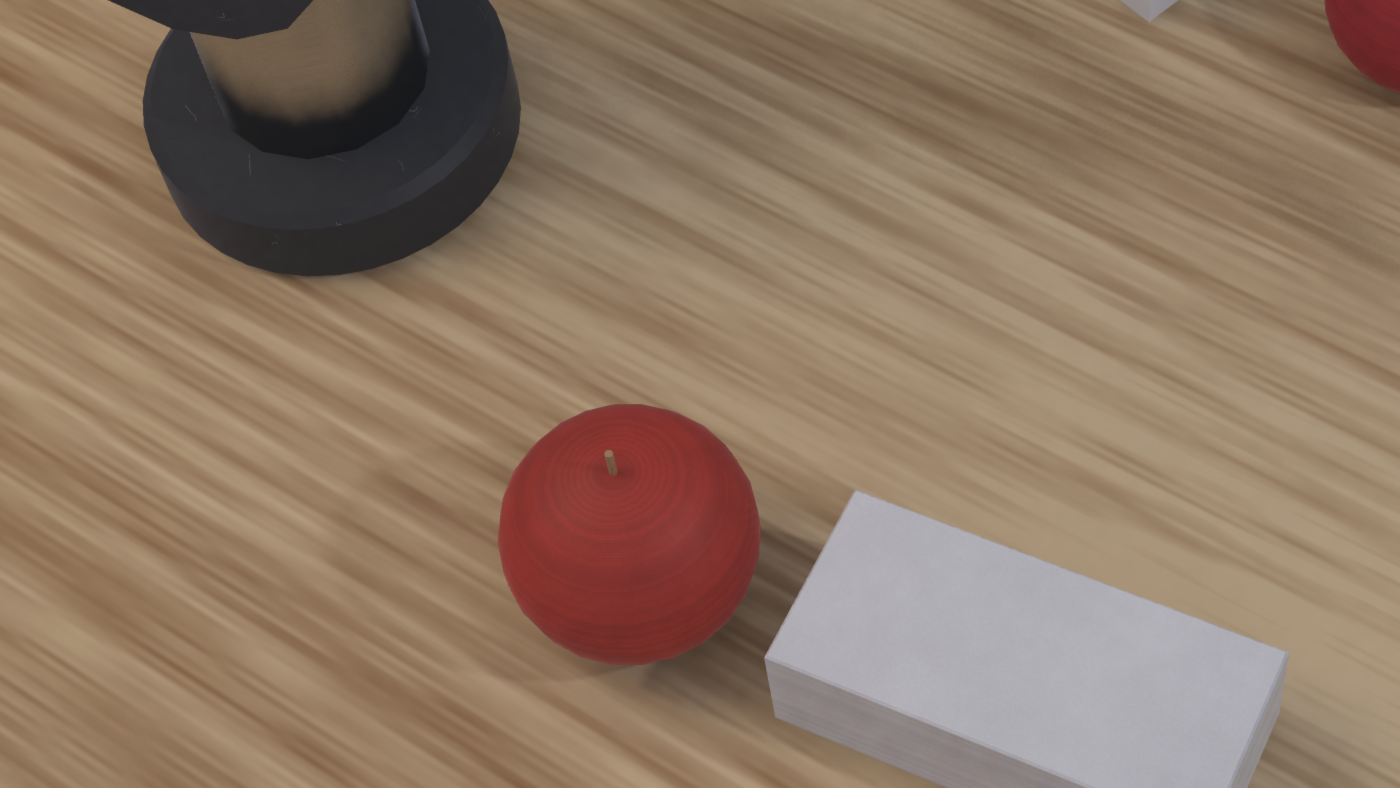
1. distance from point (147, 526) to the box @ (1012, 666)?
11.5 inches
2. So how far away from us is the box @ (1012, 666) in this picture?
30.6 inches
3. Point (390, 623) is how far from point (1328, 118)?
14.2 inches
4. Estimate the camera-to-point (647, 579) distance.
30.8 inches
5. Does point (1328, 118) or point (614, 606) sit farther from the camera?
point (1328, 118)
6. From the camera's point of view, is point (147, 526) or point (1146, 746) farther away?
point (147, 526)
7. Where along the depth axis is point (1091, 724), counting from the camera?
30.1 inches
